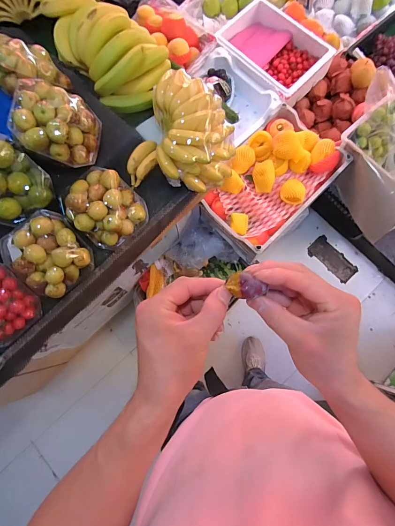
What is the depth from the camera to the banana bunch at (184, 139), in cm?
62.6
